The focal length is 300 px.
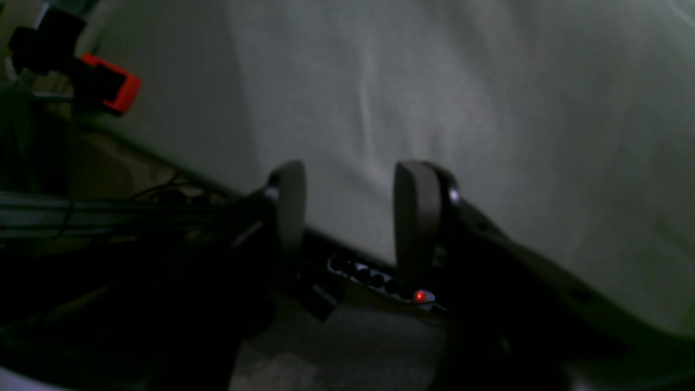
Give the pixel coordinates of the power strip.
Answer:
(379, 280)

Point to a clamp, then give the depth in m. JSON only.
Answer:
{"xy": [117, 89], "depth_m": 0.209}

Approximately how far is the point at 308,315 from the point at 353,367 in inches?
8.42

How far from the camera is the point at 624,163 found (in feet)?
0.52

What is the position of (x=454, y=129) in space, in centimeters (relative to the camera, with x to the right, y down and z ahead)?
(6.0, -4.1, 17.5)

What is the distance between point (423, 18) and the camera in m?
0.18

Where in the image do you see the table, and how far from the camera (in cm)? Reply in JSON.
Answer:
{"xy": [488, 109], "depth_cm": 17.2}

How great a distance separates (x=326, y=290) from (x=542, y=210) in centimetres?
82.2

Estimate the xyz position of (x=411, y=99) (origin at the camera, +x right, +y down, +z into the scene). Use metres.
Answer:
(0.036, -0.061, 0.181)

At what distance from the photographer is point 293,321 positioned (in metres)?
0.97

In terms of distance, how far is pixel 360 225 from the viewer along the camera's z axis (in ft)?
0.59

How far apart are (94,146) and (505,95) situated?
4.837 ft

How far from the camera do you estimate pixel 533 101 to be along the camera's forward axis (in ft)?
0.55

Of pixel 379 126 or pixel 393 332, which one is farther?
pixel 393 332

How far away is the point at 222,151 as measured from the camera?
0.20m

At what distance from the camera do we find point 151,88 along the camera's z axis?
0.21 m

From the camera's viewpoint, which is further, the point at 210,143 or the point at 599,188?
the point at 210,143

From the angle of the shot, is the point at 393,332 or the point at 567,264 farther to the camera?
the point at 393,332

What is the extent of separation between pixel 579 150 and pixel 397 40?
0.12m

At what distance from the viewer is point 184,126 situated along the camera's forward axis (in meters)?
0.21
